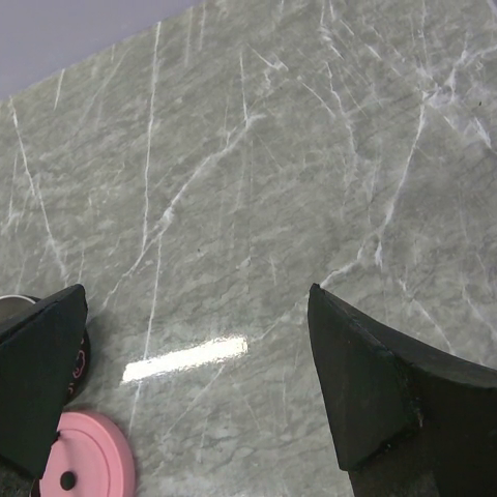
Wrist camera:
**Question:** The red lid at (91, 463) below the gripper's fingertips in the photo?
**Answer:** Yes

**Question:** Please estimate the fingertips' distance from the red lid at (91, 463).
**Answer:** Approximately 313 millimeters

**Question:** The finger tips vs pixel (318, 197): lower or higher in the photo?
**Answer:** Lower

